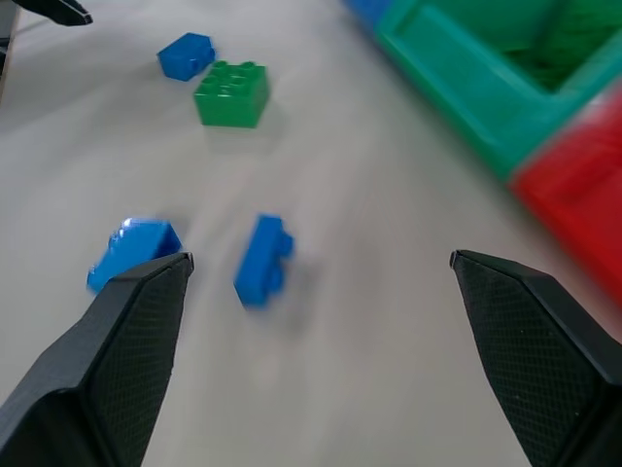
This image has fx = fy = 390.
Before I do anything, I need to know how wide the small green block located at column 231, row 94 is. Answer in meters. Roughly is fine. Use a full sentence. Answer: The estimated width of the small green block located at column 231, row 94 is 0.04 meters.
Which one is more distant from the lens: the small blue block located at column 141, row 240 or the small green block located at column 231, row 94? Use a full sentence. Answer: Of the small blue block located at column 141, row 240 and the small green block located at column 231, row 94, the more remote from the camera is the small green block.
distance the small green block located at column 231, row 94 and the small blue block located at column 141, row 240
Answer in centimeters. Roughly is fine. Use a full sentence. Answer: The distance of the small green block located at column 231, row 94 from the small blue block located at column 141, row 240 is about 10 centimeters.
